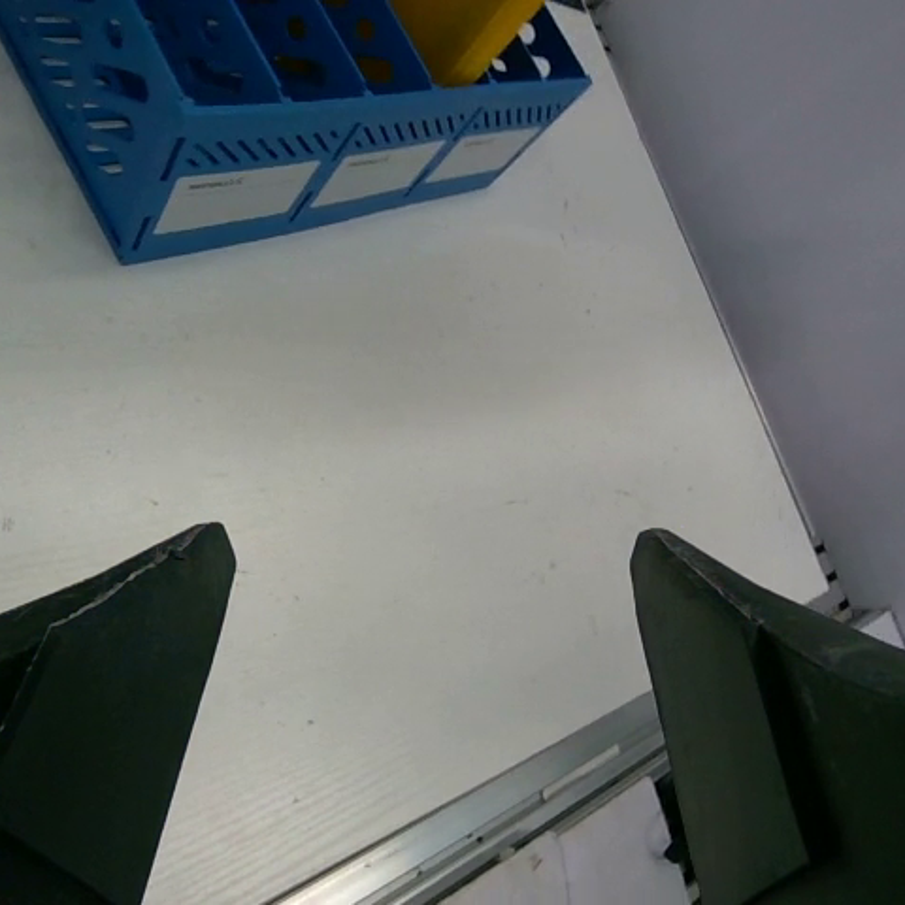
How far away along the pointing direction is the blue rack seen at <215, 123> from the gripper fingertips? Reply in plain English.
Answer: Moving straight along its axis, the tool tip reaches the level of the blue rack seen at <215, 123> after 9.6 inches.
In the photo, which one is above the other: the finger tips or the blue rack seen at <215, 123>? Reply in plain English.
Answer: The blue rack seen at <215, 123> appears above the finger tips in the photo.
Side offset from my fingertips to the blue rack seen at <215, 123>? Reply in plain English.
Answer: The lateral offset of the blue rack seen at <215, 123> from the gripper fingertips is 4.1 inches to the left.
